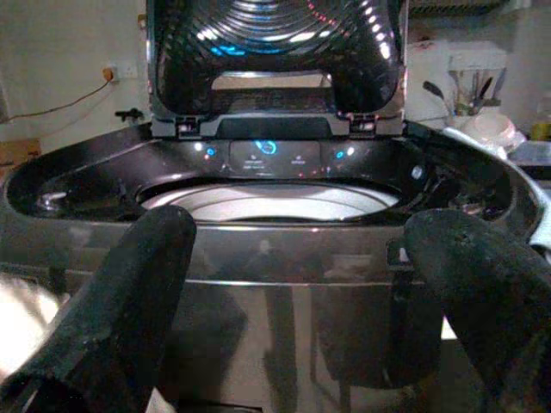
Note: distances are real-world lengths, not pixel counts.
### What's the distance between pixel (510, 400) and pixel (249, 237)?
It comes to 20.8 cm.

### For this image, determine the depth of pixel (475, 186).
Pixel (475, 186) sits about 34.7 cm away.

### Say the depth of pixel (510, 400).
The camera is 6.4 cm from pixel (510, 400).

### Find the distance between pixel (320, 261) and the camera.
Estimated at 25.8 cm.

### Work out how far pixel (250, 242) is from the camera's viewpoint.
26.3 cm, roughly.

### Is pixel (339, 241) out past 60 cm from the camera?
no

